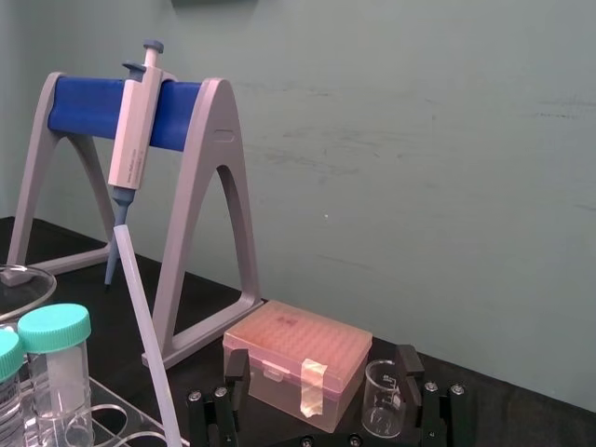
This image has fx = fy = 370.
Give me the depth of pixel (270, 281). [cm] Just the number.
85.6
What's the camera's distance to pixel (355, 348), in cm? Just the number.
32.6
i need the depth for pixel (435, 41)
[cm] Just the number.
59.2
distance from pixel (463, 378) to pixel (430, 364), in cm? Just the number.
3.3
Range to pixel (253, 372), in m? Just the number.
0.318
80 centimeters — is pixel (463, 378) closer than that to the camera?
Yes
